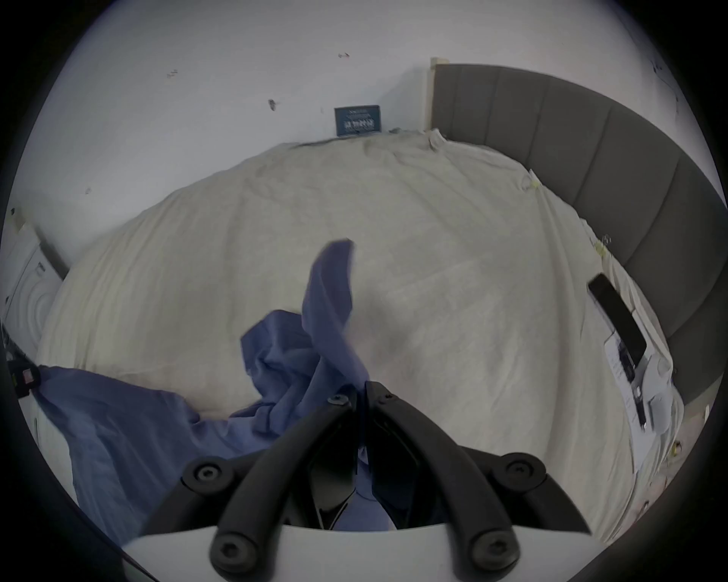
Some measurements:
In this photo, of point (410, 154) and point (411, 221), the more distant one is point (410, 154).
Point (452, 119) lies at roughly 0.51 meters from the camera.
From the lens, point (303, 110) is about 0.58 meters away.
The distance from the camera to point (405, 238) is 0.26 meters.
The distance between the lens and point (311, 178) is 0.39 meters.
